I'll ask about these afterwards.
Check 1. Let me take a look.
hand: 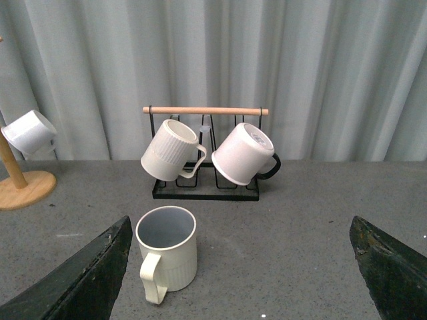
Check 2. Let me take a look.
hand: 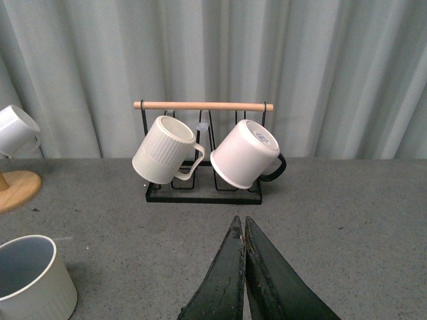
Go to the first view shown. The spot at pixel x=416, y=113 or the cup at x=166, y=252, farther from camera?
the spot at pixel x=416, y=113

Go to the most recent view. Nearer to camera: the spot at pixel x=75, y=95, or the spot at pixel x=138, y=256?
the spot at pixel x=138, y=256

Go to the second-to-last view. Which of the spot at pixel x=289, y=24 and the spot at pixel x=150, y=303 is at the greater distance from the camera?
the spot at pixel x=289, y=24

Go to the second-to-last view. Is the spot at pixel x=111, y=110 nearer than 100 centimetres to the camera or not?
yes

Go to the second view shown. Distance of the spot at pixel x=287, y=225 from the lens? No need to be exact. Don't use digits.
forty-seven centimetres

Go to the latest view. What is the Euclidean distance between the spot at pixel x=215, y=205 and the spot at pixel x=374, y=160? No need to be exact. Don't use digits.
forty-four centimetres

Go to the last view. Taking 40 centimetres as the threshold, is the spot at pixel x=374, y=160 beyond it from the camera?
yes

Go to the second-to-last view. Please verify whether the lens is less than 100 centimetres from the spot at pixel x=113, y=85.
yes

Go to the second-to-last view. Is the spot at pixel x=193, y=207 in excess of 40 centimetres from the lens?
yes

